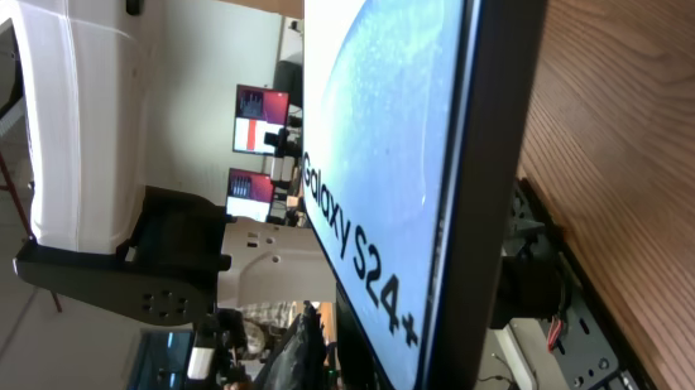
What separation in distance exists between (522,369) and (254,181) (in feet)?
7.755

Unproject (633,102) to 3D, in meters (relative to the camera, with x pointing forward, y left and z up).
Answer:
(0.382, -0.275, 0.089)

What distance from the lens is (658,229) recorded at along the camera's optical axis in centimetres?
34.4

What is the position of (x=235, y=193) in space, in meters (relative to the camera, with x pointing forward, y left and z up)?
(3.417, 0.921, 0.012)

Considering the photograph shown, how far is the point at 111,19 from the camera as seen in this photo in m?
0.199

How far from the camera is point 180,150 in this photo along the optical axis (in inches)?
150.24

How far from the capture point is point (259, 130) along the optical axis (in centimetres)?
308.6

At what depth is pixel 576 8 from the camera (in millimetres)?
468

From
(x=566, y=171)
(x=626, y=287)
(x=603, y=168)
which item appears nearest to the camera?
(x=626, y=287)

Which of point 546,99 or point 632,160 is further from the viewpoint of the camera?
point 546,99

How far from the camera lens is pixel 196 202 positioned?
1.141 feet

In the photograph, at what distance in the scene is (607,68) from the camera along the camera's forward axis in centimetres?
41.6

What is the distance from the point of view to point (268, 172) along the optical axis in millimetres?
3456

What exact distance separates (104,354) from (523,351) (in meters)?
3.974

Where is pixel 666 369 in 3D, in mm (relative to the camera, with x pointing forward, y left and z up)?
(327, -259, -142)

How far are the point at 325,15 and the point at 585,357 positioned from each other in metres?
0.418

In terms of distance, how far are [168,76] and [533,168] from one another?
12.109 feet

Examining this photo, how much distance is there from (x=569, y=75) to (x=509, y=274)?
0.248m

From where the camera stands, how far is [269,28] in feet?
11.393

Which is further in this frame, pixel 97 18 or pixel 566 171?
pixel 566 171

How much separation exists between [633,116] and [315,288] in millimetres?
339

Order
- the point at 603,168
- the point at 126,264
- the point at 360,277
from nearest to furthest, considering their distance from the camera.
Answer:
the point at 360,277 < the point at 126,264 < the point at 603,168
